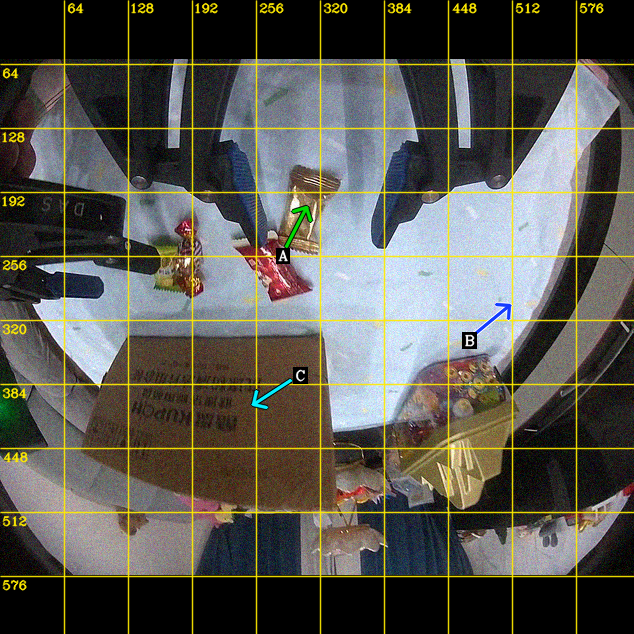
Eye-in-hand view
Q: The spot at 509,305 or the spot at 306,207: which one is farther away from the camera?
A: The spot at 509,305
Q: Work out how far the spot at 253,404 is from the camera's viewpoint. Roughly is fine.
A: 17 cm
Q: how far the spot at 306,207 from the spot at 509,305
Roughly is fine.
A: 24 cm
